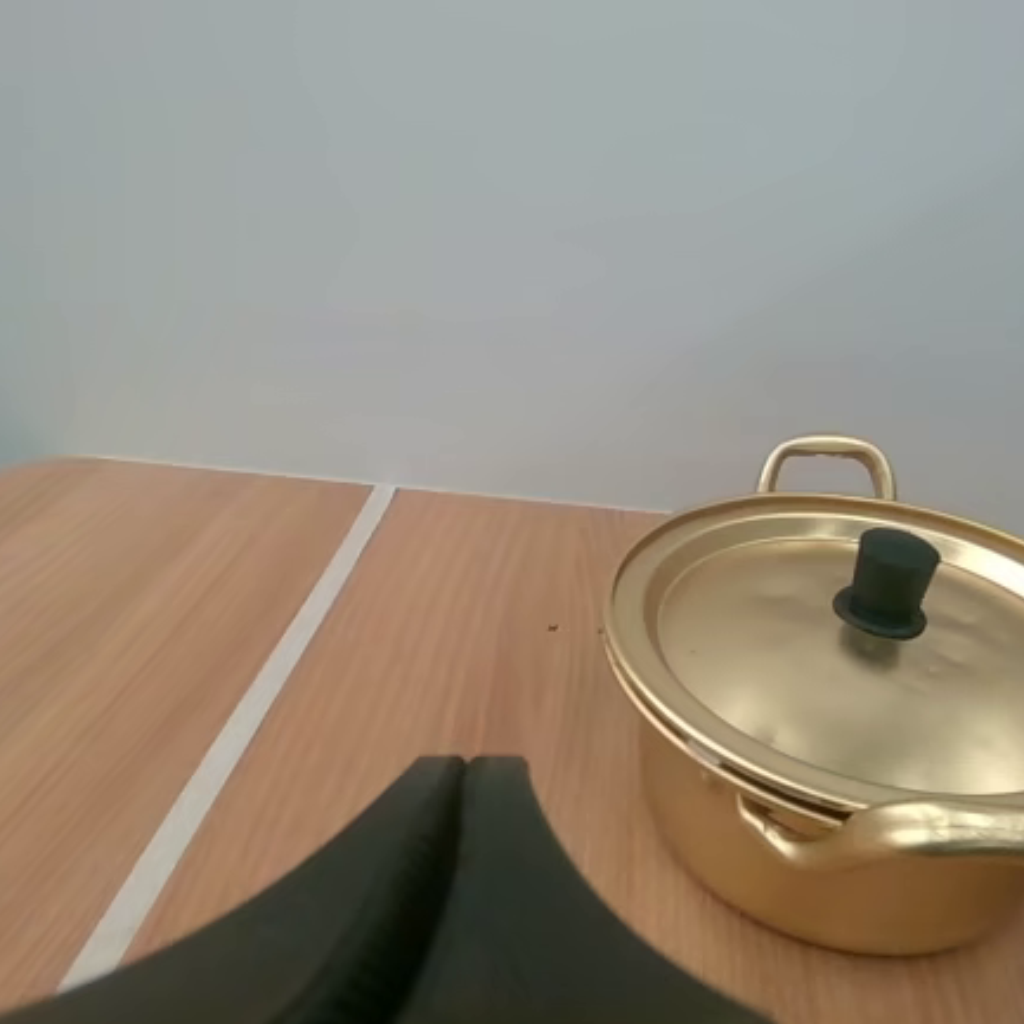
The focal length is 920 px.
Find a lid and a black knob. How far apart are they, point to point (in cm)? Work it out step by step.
Lid: at (783, 649), depth ≈ 26.6 cm
Black knob: at (895, 561), depth ≈ 26.1 cm
Offset across the image ≈ 4.0 cm
Depth offset = 26.6 - 26.1 = 0.5 cm
Total distance = √(offset across the image² + depth offset²) = √(4.0² + 0.5²) = 4.0 cm
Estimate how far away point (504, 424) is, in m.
0.48
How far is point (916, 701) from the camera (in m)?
0.25
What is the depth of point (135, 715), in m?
0.34
